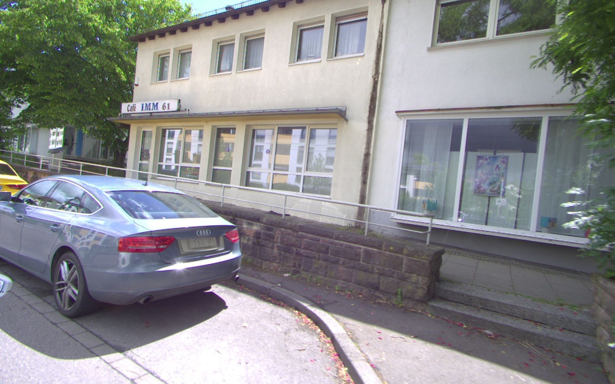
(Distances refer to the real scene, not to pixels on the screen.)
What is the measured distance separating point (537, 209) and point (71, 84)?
758 inches

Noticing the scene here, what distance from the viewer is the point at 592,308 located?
389 centimetres

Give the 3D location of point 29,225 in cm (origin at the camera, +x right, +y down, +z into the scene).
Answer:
(-330, 29, 373)

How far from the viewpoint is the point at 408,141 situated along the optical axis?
25.2 feet

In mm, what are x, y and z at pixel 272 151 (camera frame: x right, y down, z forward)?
(-1150, -1489, 9894)

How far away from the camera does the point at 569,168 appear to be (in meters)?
6.18

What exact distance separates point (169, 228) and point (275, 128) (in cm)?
726

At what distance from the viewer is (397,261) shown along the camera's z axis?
419 centimetres

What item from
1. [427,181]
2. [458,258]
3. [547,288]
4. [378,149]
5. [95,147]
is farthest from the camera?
[95,147]

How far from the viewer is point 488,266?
5.83 meters

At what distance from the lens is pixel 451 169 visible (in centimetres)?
732

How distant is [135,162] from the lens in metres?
13.5

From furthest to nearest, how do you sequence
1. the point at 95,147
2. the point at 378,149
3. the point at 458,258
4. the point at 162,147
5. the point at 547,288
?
the point at 95,147
the point at 162,147
the point at 378,149
the point at 458,258
the point at 547,288

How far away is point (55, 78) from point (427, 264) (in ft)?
60.5

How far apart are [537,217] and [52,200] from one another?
7.76 m

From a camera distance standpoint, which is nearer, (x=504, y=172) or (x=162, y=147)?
(x=504, y=172)

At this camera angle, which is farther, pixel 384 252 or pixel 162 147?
pixel 162 147

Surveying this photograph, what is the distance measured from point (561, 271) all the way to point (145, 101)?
14.6m

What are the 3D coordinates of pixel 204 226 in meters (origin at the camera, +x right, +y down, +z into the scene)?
(-1.19, 0.28, 3.59)

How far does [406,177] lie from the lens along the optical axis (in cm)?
778

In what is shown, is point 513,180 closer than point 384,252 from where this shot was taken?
No

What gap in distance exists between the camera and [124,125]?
13716 millimetres

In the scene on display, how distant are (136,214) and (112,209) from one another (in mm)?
351
